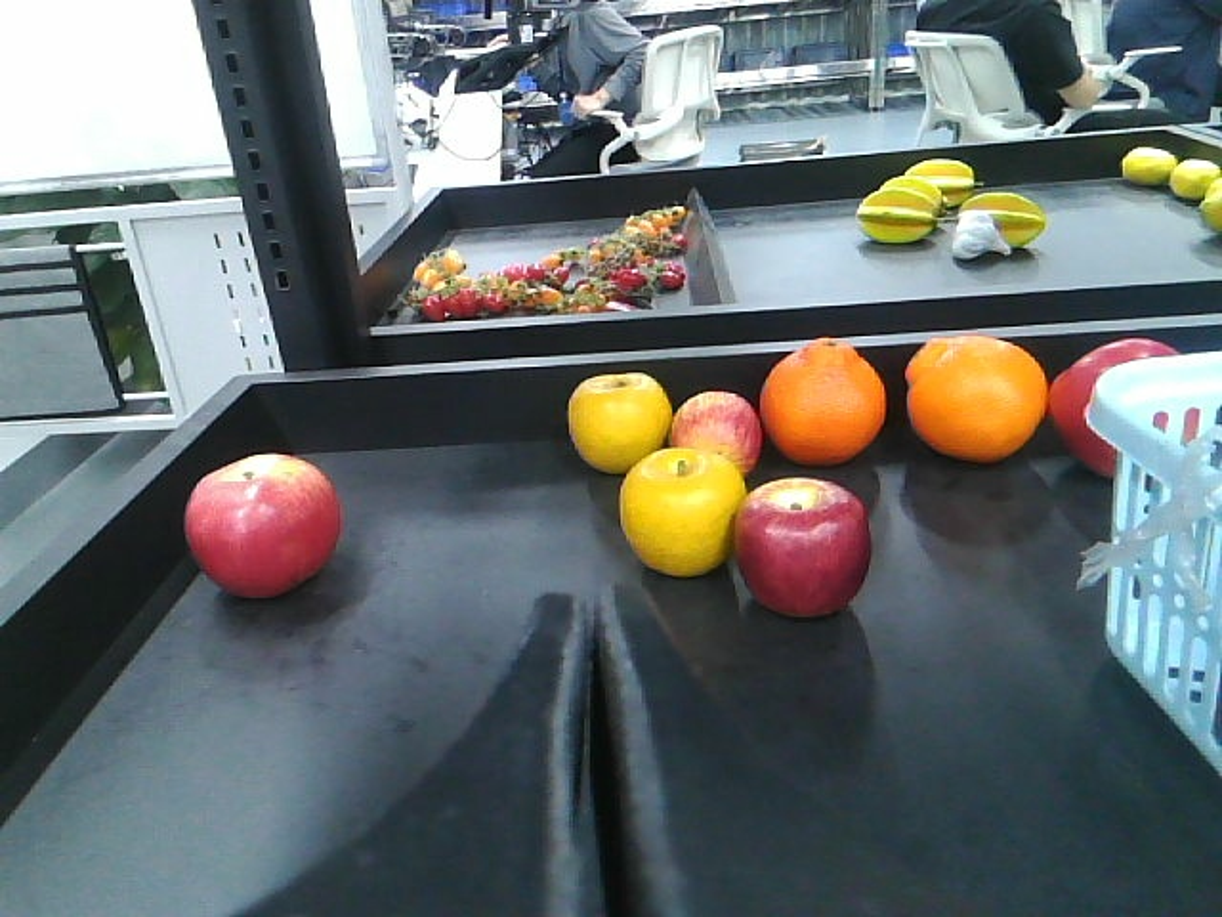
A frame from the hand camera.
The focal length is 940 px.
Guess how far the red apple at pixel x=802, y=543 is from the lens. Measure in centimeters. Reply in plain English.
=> From the look of it, the red apple at pixel x=802, y=543 is 53.7 cm from the camera.
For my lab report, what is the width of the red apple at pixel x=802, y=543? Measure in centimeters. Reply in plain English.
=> The span of the red apple at pixel x=802, y=543 from edge to edge is 7.6 cm.
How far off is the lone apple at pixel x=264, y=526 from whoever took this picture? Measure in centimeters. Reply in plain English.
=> The lone apple at pixel x=264, y=526 lies at roughly 59.5 cm from the camera.
